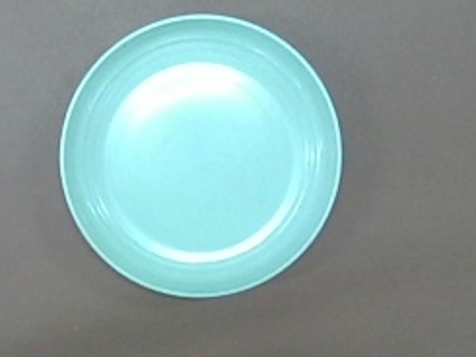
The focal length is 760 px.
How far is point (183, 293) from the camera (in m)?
0.547
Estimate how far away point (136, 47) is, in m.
0.526
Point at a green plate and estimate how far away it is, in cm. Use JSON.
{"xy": [199, 142], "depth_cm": 54.4}
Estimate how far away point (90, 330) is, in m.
0.573
